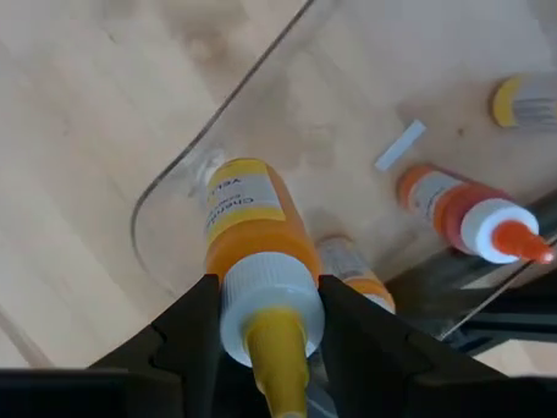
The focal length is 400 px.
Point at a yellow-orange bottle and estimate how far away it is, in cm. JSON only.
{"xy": [263, 258], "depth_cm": 9.9}
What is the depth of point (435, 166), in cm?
25.7
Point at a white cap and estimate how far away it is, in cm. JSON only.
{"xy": [268, 281], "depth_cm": 9.2}
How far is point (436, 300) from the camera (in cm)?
25.3
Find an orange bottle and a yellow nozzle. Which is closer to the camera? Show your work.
Orange bottle: pixel (485, 225), depth ≈ 17.6 cm
Yellow nozzle: pixel (273, 334), depth ≈ 8.6 cm
Depths: 8.6 < 17.6
Answer: yellow nozzle
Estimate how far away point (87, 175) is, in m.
0.281
